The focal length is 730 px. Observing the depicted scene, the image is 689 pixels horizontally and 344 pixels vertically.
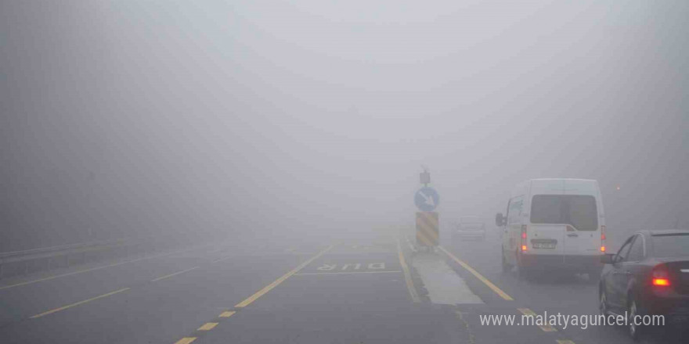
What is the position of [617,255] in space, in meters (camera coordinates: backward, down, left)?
(-11.28, 1.29, -4.23)

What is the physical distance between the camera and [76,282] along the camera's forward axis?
68.8ft

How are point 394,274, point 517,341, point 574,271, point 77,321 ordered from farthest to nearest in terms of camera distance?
point 394,274 → point 574,271 → point 77,321 → point 517,341

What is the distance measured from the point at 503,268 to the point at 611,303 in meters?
9.87

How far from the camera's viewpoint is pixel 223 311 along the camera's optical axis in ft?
44.3

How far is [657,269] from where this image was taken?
9.35m

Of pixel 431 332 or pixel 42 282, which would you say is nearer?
pixel 431 332

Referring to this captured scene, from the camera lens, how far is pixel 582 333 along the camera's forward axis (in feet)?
34.6

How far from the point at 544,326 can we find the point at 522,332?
25.9 inches

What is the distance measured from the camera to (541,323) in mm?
11508

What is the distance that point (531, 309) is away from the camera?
13055mm

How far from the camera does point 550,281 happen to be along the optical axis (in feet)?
59.9

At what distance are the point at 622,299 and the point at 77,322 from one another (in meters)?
8.86

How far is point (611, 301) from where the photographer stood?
1120 cm

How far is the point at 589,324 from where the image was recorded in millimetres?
11406

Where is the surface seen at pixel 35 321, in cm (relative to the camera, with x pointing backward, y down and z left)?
(-1274, 263, 541)

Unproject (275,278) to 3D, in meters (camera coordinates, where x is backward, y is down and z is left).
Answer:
(-20.36, 2.99, 1.92)

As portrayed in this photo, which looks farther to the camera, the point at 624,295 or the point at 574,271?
the point at 574,271

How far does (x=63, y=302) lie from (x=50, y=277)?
27.5 ft

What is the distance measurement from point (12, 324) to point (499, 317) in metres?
8.33

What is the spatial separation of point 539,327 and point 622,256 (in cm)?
195

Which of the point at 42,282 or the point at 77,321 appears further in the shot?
the point at 42,282

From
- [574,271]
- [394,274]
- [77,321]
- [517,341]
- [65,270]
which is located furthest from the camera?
[65,270]
